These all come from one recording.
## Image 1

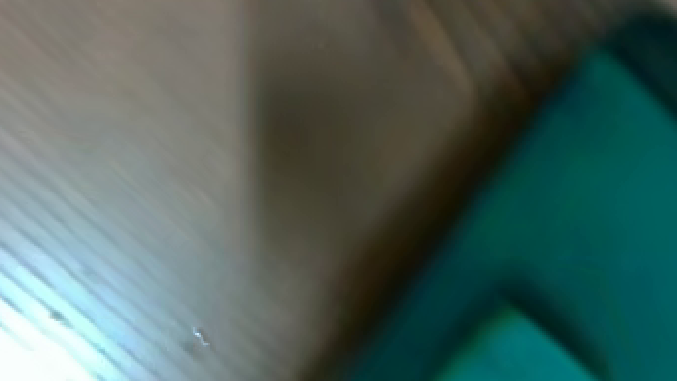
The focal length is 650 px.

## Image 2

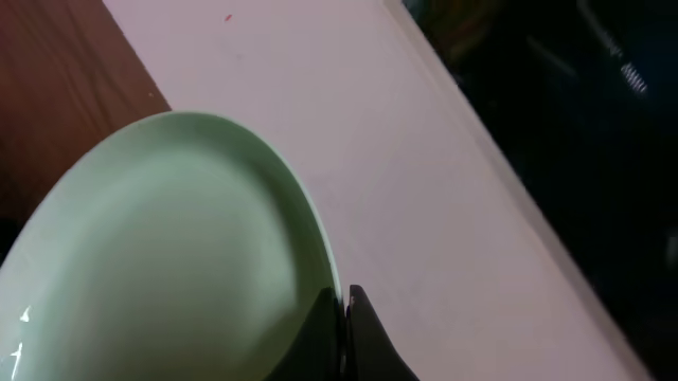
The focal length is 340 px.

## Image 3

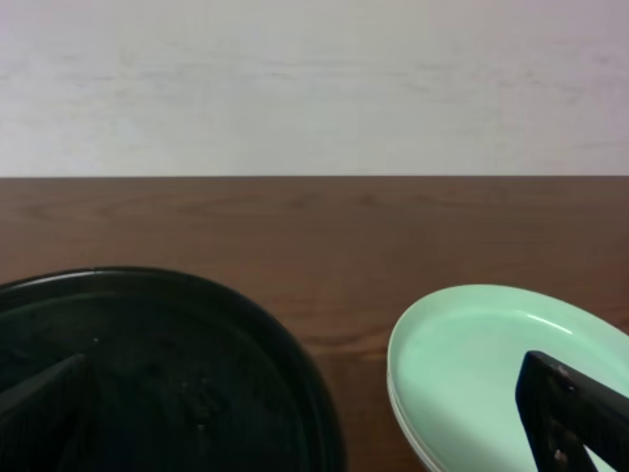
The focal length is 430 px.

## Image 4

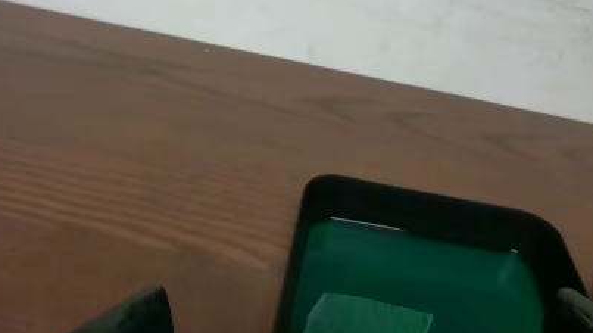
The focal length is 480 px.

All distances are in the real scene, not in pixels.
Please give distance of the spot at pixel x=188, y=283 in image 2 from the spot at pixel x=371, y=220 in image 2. 370 mm
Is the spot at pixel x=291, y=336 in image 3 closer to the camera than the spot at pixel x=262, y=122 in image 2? Yep
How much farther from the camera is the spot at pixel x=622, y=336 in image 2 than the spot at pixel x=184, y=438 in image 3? 207 mm
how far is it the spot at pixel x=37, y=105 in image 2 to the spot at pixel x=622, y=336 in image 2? 776 mm
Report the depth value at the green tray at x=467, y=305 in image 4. 312 mm
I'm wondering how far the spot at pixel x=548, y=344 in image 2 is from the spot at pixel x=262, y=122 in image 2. 508 mm
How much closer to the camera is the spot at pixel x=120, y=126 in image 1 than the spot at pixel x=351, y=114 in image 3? 335 mm
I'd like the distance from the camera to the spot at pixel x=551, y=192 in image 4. 443 mm
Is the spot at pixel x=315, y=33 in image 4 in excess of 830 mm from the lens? Nope
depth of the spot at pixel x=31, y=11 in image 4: 624 mm
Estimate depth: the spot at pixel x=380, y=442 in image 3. 260 mm
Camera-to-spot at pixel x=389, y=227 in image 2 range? 484 mm
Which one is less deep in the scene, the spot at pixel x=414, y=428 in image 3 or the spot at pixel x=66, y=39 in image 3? The spot at pixel x=414, y=428 in image 3
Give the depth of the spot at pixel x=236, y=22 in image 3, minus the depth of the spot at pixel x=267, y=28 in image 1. 264 mm
